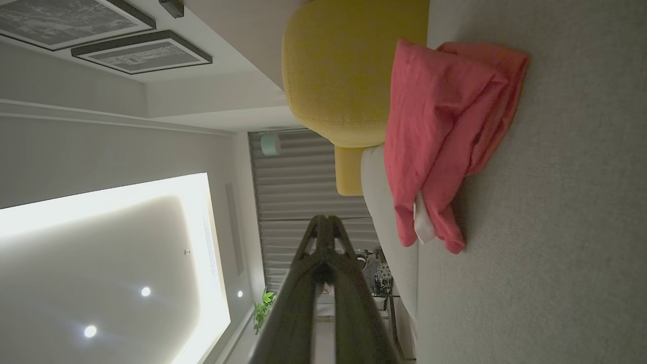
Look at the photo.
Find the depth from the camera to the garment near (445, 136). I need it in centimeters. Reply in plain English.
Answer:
The garment near (445, 136) sits 21.1 centimeters from the camera.
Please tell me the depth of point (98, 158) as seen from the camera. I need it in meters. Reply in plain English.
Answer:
From the lens, point (98, 158) is about 1.849 meters away.
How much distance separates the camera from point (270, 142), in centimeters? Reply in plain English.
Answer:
Point (270, 142) has a depth from the camera of 331.8 centimeters.
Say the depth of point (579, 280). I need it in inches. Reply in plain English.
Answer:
Relative to the camera, point (579, 280) sits at a depth of 5.7 inches.
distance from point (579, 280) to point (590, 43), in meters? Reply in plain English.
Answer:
The straight-line distance between point (579, 280) and point (590, 43) is 0.136 meters.
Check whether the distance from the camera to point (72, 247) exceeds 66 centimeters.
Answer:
yep
